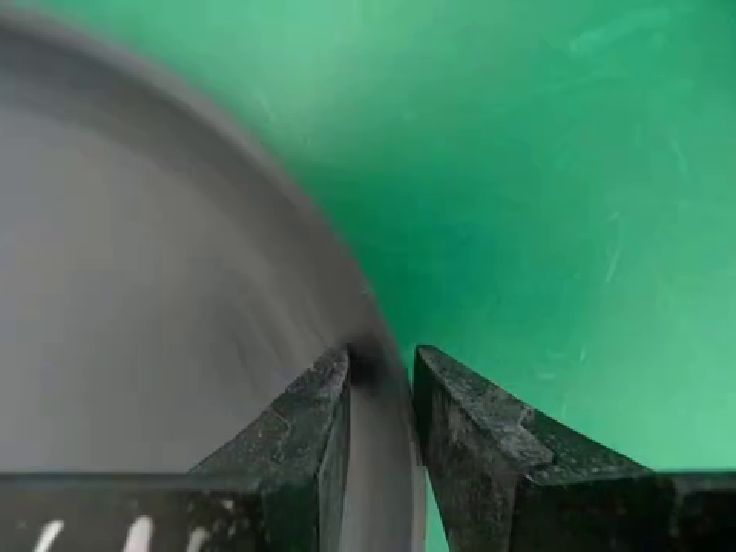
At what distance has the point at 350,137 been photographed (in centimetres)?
10.4

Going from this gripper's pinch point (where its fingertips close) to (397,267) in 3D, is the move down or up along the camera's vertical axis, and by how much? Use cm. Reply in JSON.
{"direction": "up", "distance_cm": 2.2}

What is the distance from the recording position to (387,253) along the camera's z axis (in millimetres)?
110

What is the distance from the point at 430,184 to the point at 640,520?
0.256 feet

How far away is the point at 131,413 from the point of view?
121 millimetres

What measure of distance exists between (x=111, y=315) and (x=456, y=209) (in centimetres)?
8.5

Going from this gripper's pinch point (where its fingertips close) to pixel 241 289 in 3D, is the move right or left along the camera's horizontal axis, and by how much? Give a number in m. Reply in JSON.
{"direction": "left", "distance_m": 0.034}

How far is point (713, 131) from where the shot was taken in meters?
0.106

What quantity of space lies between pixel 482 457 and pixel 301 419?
2.5cm

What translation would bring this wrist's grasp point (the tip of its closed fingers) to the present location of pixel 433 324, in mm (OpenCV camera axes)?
(11, -9, 4)

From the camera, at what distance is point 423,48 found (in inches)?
3.94

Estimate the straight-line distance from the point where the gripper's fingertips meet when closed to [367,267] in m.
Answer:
0.022

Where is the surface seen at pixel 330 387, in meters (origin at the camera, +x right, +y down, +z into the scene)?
(-0.006, 0.018, 0.079)

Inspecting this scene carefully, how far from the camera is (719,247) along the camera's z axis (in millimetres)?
110

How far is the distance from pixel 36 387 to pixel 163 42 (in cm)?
8.9

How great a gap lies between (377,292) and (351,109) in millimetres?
40

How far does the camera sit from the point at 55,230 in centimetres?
11.2

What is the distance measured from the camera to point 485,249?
0.361 feet

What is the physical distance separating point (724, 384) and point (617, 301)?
1.35 inches

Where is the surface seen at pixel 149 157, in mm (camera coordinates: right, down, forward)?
(-49, -27, 109)

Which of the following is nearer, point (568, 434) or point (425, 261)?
point (568, 434)

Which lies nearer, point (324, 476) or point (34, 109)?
point (324, 476)

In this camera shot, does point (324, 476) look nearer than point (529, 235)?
Yes

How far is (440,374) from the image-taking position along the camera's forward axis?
0.282ft

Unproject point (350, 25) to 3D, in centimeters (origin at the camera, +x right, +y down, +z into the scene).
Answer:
(-0.4, -5.0, 10.0)
